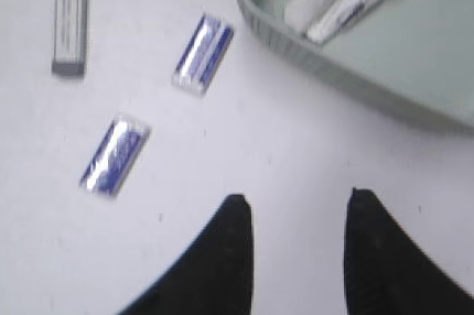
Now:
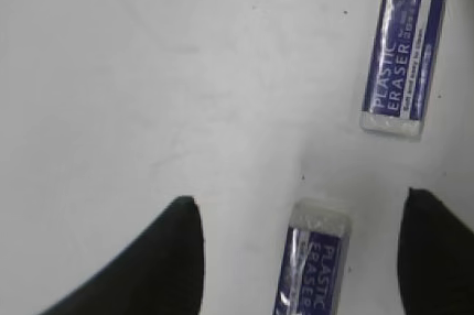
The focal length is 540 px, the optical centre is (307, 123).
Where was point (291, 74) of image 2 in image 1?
[142, 45]
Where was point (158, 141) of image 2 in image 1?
[51, 60]
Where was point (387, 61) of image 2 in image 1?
[194, 50]
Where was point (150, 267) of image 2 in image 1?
on the gripper
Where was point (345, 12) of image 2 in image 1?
[180, 22]
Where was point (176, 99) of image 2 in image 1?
[70, 40]
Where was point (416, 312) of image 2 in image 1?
on the gripper
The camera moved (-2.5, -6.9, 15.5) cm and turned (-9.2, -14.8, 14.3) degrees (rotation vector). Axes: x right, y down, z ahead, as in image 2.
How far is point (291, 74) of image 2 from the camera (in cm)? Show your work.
In image 1: (142, 45)
Lens distortion: small
Without the rotation = (142, 45) rotated by (9.2, 14.8, -14.3) degrees = (258, -14)
Parallax in y = -14 - 74 = -88 px
Pixels from centre = -14 - 123 = -137 px
Depth = (focal length · move down - pixels from centre · move ahead) / parallax = (540 · (-6.9) - (-137) · 15.5) / (-88) = (-3726 - (-2123.5)) / (-88) = -1602.5 / (-88) = 18.2 cm
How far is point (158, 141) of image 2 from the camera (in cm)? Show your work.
In image 1: (51, 60)
Lens distortion: small
Without the rotation = (51, 60) rotated by (9.2, 14.8, -14.3) degrees = (184, 25)
Parallax in y = 25 - 141 = -116 px
Pixels from centre = 25 - 123 = -98 px
Depth = (focal length · move down - pixels from centre · move ahead) / parallax = (540 · (-6.9) - (-98) · 15.5) / (-116) = (-3726 - (-1519)) / (-116) = -2207 / (-116) = 19.0 cm
